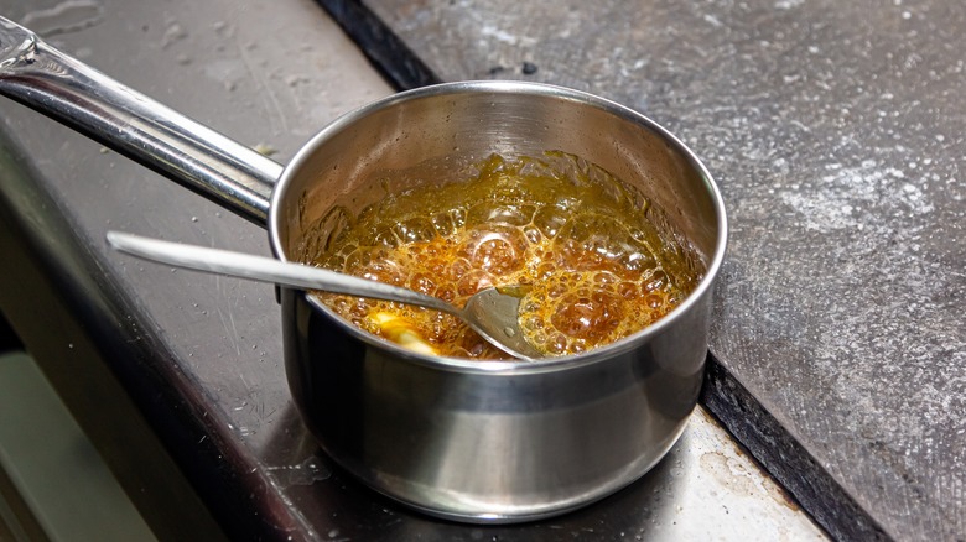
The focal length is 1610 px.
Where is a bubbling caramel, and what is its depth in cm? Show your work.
Location: (515, 245)
Endpoints: (315, 260), (694, 256)
Apparent span = sqrt((694 - 315)^2 + (260 - 256)^2) = 379 px
True span ≈ 15.6 cm
Depth = focal length * true span / apparent span = 1610 * 15.6 / 379 = 66.3 cm
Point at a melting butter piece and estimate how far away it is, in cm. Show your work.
Location: (403, 333)
Endpoints: (370, 314), (439, 354)
Apparent span = sqrt((439 - 370)^2 + (354 - 314)^2) = 80 px
True span ≈ 3.0 cm
Depth = focal length * true span / apparent span = 1610 * 3.0 / 80 = 60.4 cm
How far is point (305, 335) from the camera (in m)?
0.564
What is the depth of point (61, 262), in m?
0.722
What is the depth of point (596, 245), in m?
0.670
